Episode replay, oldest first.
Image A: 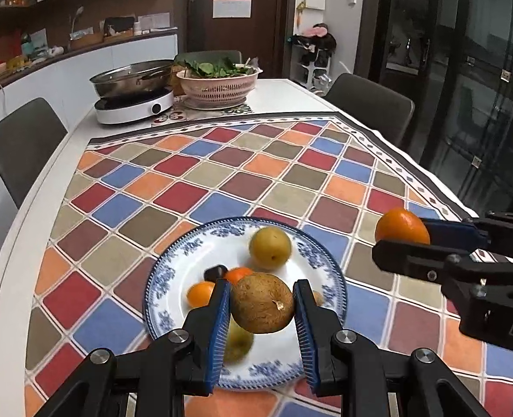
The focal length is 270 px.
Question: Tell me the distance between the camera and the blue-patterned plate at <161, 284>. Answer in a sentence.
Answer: The camera's distance to the blue-patterned plate at <161, 284> comes out to 27.0 cm.

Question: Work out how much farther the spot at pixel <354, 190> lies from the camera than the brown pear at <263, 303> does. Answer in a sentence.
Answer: The depth of the spot at pixel <354, 190> exceeds that of the brown pear at <263, 303> by 34.0 cm.

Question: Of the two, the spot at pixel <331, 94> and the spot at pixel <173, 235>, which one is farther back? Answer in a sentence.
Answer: Between the spot at pixel <331, 94> and the spot at pixel <173, 235>, the object deeper in the scene is the spot at pixel <331, 94>.

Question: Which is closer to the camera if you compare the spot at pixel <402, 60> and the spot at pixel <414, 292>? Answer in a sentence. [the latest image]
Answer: In the comparison between the spot at pixel <402, 60> and the spot at pixel <414, 292>, the closer to the camera is the spot at pixel <414, 292>.

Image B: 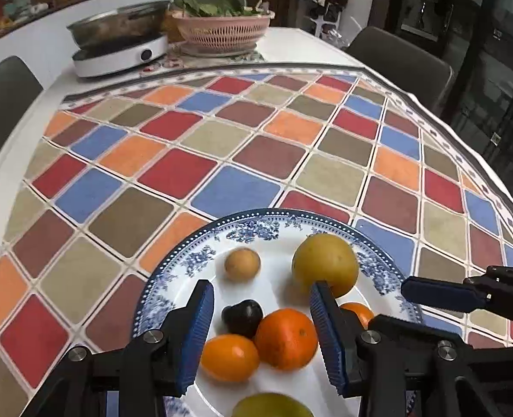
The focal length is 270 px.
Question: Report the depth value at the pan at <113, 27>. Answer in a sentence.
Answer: The estimated depth of the pan at <113, 27> from the camera is 40.4 cm.

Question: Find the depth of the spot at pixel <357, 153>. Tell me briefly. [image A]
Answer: The spot at pixel <357, 153> sits 55.9 cm from the camera.

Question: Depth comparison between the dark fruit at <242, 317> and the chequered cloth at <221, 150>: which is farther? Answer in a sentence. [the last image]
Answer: Of the dark fruit at <242, 317> and the chequered cloth at <221, 150>, the one sitting further away is the chequered cloth.

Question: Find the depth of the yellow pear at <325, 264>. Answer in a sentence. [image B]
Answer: The distance between the lens and the yellow pear at <325, 264> is 16.7 cm.

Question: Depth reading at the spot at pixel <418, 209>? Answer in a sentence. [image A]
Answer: Relative to the camera, the spot at pixel <418, 209> sits at a depth of 41.0 cm.

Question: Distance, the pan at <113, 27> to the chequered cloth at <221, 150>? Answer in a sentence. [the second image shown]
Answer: The 3D distance between the pan at <113, 27> and the chequered cloth at <221, 150> comes to 42.2 cm.

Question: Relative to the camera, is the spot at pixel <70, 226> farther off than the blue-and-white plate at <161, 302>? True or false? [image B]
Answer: True.

